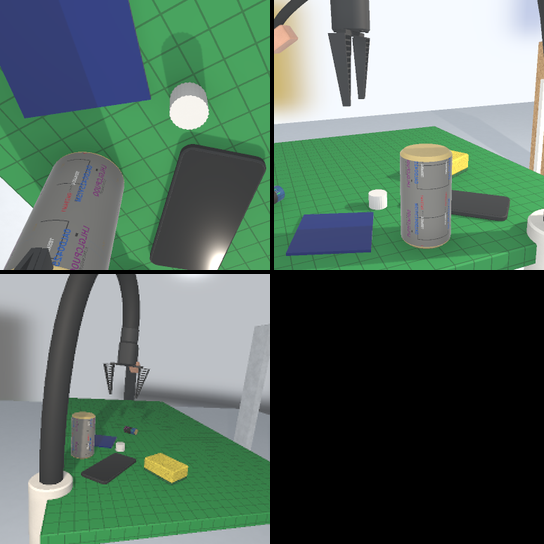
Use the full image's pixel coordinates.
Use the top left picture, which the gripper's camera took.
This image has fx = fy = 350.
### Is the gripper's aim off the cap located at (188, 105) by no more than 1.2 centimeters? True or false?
false

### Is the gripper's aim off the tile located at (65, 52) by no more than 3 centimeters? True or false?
false

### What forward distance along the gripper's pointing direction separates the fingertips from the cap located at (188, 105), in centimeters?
14.7 centimeters.

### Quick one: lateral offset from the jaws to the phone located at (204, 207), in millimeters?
Maybe 35 millimeters to the right.

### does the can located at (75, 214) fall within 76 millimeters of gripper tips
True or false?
false

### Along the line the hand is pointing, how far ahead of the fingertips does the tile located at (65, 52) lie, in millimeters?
168 millimeters or so.

